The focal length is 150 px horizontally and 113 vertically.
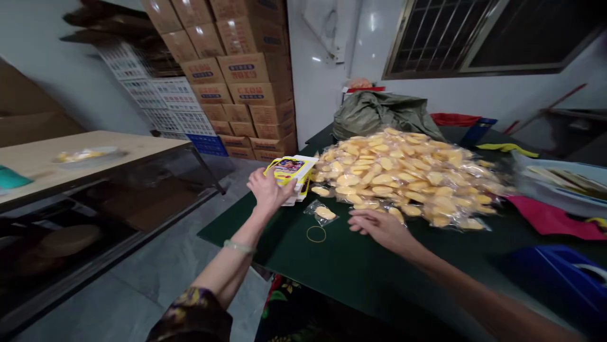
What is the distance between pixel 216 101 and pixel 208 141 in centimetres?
109.1

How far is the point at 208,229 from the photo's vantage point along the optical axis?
0.414 metres

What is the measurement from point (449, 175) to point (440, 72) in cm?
219.1

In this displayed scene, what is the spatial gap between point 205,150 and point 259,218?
118.23 inches

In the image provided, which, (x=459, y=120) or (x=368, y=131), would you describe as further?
(x=459, y=120)

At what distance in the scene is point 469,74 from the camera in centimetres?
161.7

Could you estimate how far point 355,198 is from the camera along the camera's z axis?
1.428ft

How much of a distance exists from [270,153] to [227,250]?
1844 mm

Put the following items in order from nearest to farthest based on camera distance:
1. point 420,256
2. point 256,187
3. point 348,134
point 420,256 → point 256,187 → point 348,134

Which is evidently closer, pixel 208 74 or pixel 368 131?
pixel 368 131

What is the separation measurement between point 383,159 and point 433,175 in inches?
5.52

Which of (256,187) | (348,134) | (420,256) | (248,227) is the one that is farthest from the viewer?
(348,134)

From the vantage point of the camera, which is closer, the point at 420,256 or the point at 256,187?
the point at 420,256

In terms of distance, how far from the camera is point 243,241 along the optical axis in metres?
0.271

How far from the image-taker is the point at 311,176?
0.585 meters

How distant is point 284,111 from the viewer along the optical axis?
1635 mm

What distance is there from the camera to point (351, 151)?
1.998 feet

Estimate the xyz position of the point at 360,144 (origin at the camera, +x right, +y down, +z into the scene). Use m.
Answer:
(0.239, -0.134, 0.617)

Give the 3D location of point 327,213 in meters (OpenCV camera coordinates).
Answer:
(0.070, 0.163, 0.417)

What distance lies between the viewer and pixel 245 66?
1.286 metres

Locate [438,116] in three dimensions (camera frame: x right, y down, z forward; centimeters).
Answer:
(147.4, -76.4, 162.4)

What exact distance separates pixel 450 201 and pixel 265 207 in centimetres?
46.2

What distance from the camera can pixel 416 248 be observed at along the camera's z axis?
21.7cm
